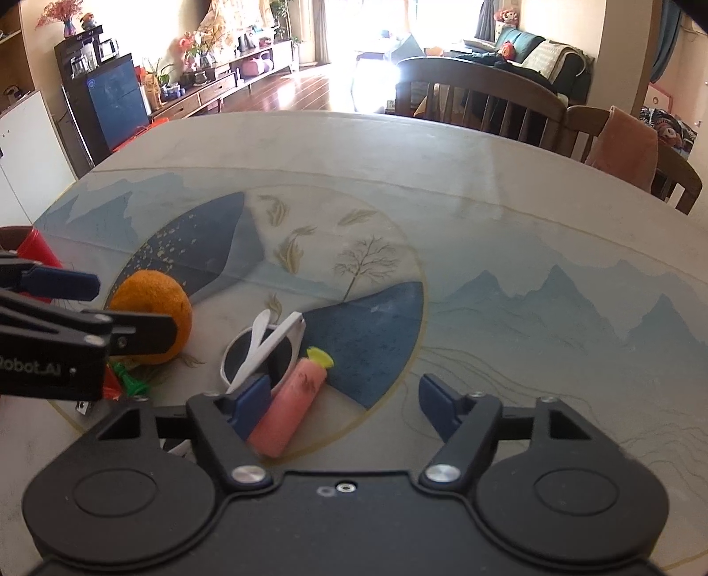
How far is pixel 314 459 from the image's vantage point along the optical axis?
5.76 inches

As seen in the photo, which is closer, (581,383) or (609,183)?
(581,383)

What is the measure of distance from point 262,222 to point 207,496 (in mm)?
238

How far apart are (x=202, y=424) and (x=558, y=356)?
19.6 cm

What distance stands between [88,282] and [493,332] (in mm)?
256

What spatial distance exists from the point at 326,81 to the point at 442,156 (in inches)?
147.46

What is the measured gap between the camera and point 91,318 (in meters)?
0.090

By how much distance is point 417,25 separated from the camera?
9.981 feet

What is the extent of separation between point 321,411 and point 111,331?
10.7 cm

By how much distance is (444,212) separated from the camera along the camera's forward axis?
26.1 cm

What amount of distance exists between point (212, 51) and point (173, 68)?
0.438 metres

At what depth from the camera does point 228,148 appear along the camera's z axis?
0.360m

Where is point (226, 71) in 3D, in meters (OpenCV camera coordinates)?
(-1.173, -2.259, 2.472)

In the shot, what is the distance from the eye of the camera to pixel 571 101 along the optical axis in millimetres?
1215

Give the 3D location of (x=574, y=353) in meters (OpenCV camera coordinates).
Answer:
(0.146, 0.032, 0.174)

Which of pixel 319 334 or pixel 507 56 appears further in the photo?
pixel 507 56

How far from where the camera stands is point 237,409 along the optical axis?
0.099m

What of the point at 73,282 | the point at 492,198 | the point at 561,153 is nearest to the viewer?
the point at 73,282

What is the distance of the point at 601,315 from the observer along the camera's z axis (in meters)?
0.191

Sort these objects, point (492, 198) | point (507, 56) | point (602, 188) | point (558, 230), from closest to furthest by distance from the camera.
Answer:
point (558, 230) < point (492, 198) < point (602, 188) < point (507, 56)

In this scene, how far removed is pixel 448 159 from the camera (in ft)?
1.050

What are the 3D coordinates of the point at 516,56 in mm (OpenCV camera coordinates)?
(1345, -1962, 1819)
